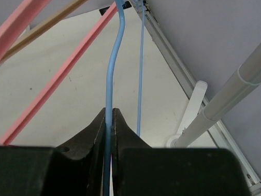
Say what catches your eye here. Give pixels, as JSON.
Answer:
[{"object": "thin light-blue hanger", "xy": [115, 56]}]

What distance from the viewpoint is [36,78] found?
0.569 metres

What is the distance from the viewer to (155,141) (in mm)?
501

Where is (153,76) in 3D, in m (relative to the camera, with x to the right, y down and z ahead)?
(0.063, -0.059, 0.574)

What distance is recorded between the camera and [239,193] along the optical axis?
31 mm

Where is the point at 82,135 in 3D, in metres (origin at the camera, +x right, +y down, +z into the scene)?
(-0.022, 0.017, 0.093)

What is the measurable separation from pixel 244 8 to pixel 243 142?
316 mm

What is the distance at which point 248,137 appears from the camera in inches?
19.37

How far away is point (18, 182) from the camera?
0.098ft

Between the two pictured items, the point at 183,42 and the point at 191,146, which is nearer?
the point at 191,146

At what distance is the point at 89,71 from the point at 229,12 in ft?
1.221

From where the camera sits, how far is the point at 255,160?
49.2 cm

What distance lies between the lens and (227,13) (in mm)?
414

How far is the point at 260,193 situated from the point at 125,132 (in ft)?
1.694

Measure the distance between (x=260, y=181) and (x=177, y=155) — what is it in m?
0.571

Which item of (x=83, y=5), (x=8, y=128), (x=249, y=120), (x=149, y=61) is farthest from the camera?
(x=83, y=5)

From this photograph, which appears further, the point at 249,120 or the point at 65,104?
the point at 65,104

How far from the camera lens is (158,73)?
0.579 metres
